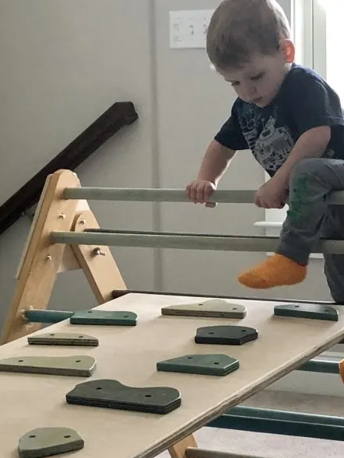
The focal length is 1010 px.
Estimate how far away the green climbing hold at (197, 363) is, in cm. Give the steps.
Endpoints: (156, 365), (239, 365)
Physical span ≈ 10.8 cm
Apparent span = 239 - 156 = 83 px
Depth = focal length · physical span / apparent span = 1010 · 10.8 / 83 = 131.4 cm
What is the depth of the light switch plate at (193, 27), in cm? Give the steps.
Endpoints: (168, 14), (212, 14)
Physical span ≈ 12.1 cm
Apparent span = 212 - 168 = 44 px
Depth = focal length · physical span / apparent span = 1010 · 12.1 / 44 = 277.8 cm
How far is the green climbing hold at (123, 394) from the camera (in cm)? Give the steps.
Endpoints: (68, 392), (180, 405)
Physical span ≈ 13.2 cm
Apparent span = √((180 - 68)² + (405 - 392)²) = 113 px
Depth = focal length · physical span / apparent span = 1010 · 13.2 / 113 = 118.0 cm
